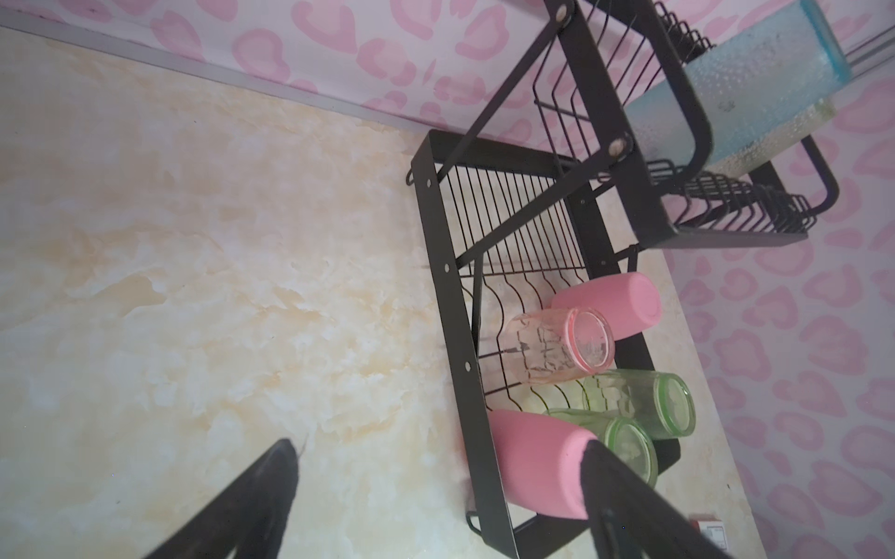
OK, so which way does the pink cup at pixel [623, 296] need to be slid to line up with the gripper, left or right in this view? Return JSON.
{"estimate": "left"}

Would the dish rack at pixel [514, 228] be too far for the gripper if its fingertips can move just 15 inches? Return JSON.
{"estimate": false}

